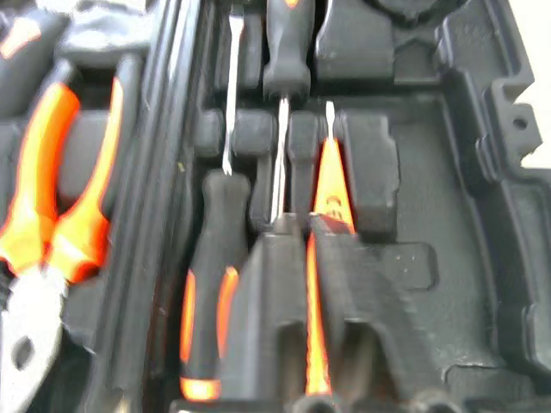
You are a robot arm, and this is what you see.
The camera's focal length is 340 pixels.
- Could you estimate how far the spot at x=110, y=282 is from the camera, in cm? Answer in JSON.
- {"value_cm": 11.8}
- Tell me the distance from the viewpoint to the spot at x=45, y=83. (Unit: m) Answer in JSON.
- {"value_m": 0.159}
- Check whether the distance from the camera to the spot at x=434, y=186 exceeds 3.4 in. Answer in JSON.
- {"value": true}
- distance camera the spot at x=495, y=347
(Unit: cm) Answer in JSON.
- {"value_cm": 11.8}
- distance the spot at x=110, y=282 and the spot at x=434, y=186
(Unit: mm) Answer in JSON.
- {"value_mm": 130}
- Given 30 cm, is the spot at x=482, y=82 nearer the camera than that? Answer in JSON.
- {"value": true}
